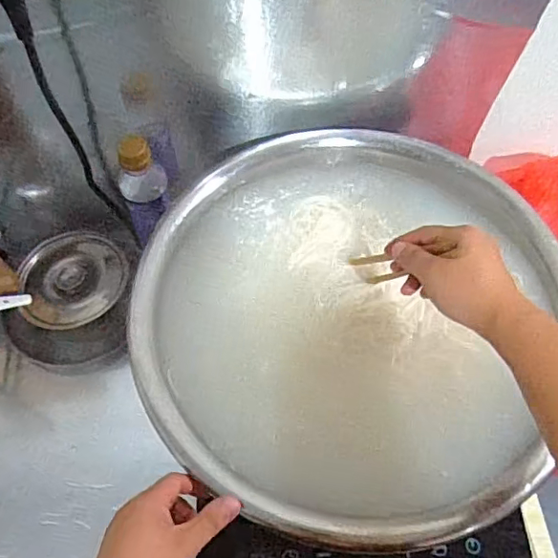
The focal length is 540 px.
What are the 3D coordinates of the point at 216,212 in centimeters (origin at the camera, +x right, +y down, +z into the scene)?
(-6.6, -7.0, 57.2)

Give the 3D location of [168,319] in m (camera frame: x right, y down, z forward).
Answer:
(-0.104, 0.038, 0.510)

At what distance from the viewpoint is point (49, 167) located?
79.4 centimetres

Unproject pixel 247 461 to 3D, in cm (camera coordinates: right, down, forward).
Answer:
(-2.6, 15.0, 44.4)

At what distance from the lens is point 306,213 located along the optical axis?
586mm

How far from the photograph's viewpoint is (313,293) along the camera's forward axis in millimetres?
531

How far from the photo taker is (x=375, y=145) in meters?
0.603

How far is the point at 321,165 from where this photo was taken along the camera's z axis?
23.62 inches

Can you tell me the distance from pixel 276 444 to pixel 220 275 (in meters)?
0.178

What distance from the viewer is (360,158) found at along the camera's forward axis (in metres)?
0.603

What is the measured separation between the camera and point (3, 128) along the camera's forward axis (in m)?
0.708

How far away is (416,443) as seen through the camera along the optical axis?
18.01 inches

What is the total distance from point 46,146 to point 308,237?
17.56 inches

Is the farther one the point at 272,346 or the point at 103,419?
the point at 103,419

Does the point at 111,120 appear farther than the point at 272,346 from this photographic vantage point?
Yes

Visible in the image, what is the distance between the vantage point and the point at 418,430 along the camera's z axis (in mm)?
462

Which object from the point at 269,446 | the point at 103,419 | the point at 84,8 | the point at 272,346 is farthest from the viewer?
the point at 103,419

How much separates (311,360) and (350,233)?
15.4cm

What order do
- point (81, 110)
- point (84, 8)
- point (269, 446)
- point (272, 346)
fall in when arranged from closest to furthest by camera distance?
point (269, 446) < point (272, 346) < point (84, 8) < point (81, 110)

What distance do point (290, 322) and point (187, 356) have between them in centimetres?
10.2

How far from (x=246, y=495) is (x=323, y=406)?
0.100 metres

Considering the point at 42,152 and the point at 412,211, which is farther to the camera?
the point at 42,152

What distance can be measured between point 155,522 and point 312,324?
0.723 ft
